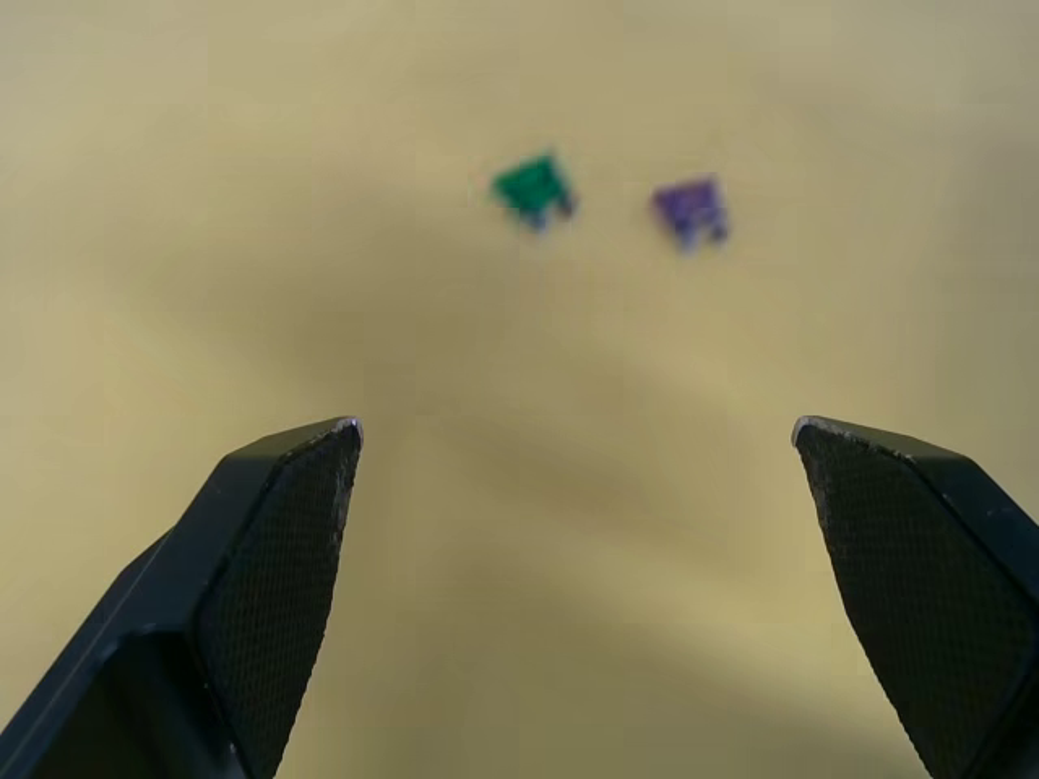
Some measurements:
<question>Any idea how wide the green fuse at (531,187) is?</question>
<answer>1.8 cm</answer>
